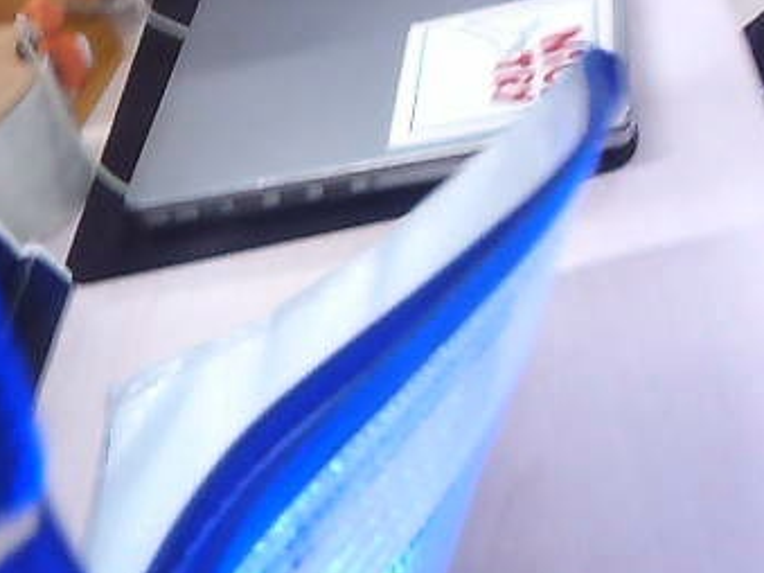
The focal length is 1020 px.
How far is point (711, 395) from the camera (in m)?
0.327
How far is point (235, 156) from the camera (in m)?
0.482
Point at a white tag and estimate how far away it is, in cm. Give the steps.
Pixel: (478, 68)
Endpoints: (398, 90), (613, 43)
Apparent span = sqrt((613 - 398)^2 + (90 - 43)^2) = 220 px
Actual span: about 9.2 cm
Depth = focal length * actual span / apparent span = 1020 * 9.2 / 220 = 42.7 cm
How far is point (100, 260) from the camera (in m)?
0.502
